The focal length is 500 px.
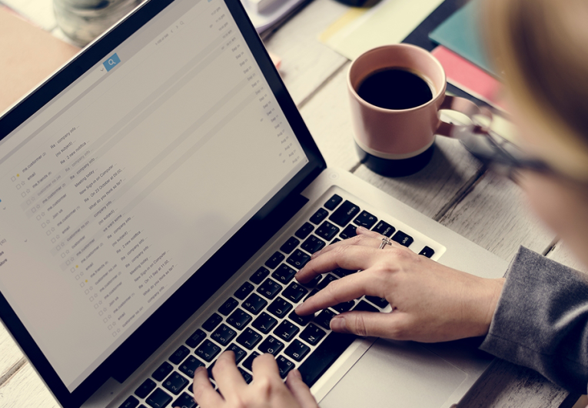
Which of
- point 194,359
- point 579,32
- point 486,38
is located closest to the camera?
point 579,32

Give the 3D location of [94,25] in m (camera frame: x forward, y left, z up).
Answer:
(0.76, 0.30, 0.27)

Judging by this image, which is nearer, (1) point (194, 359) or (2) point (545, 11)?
(2) point (545, 11)

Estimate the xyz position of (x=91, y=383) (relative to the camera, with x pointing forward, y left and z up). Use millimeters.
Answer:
(512, 207, -184)

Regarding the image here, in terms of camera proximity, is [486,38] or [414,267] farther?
[414,267]

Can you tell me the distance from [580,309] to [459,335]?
0.42 ft

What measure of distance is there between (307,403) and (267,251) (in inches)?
7.5

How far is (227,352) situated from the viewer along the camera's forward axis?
538mm

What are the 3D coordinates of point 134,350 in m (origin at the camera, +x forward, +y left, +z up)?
(0.53, 0.17, -0.16)

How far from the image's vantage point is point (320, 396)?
52cm

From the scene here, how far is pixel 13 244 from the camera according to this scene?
17.6 inches

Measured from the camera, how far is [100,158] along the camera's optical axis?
49 centimetres

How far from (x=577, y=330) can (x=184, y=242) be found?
428mm

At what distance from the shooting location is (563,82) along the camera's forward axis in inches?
11.4

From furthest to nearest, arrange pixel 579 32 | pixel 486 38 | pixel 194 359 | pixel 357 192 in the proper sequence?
pixel 357 192 → pixel 194 359 → pixel 486 38 → pixel 579 32

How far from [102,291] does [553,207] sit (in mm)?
416

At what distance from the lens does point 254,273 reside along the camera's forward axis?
0.60 m

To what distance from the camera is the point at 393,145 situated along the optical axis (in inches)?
25.4

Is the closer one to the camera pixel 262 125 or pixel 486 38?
pixel 486 38

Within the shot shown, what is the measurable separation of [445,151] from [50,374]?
0.57 m

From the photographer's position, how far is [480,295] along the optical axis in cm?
54

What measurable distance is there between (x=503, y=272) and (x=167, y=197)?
394mm

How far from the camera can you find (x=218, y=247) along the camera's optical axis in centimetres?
59
